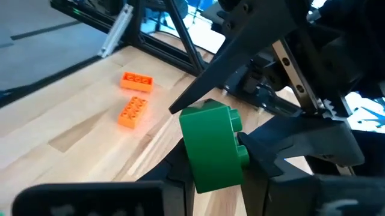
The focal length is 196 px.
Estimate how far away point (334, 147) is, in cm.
12.1
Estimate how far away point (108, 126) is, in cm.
34.2
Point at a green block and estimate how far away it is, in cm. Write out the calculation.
Location: (212, 147)
Edges: (186, 151), (237, 140)
Size in pixels = √((237 - 186)² + (151 - 140)²) = 52 px
True size ≈ 2.1 cm
Distance from the camera = focal length × true size / size in pixels = 196 × 2.1 / 52 = 7.9 cm
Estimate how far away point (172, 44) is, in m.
0.628
